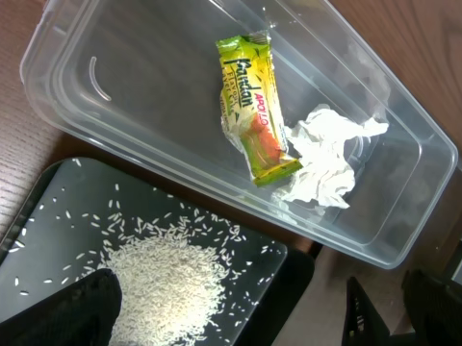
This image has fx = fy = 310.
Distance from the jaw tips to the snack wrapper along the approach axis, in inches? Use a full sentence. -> Depth-wise, along the approach, the snack wrapper lies in front of the fingers by 7.6 inches.
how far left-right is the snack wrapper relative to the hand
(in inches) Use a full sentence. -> Seen from the wrist camera, the snack wrapper is offset from the fingertips by 0.2 inches to the left.
